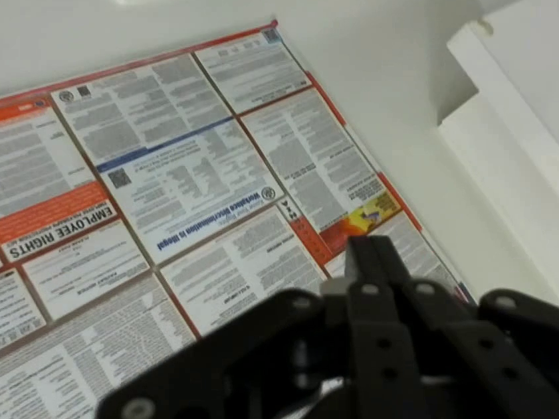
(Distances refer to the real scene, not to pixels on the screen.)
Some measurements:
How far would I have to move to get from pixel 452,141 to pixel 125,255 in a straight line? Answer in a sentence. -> The real-world distance between pixel 452,141 and pixel 125,255 is approximately 496 millimeters.
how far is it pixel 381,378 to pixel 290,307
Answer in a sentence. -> The real-world distance between pixel 381,378 and pixel 290,307 is approximately 34 millimeters.
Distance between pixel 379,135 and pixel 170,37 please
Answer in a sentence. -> Pixel 170,37 lies at a distance from pixel 379,135 of about 306 millimeters.
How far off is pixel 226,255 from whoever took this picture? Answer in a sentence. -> Looking through the camera, pixel 226,255 is about 527 millimeters away.
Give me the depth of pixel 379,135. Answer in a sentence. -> Pixel 379,135 lies at roughly 682 millimeters from the camera.
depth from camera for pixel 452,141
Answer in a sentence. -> From where the picture was taken, pixel 452,141 is about 724 millimeters away.
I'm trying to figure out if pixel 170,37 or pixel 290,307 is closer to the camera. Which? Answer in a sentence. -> Comparing pixel 170,37 with pixel 290,307, the nearer to the camera is pixel 290,307.
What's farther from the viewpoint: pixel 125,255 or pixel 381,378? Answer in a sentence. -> In this photo, of pixel 125,255 and pixel 381,378, the more distant one is pixel 125,255.
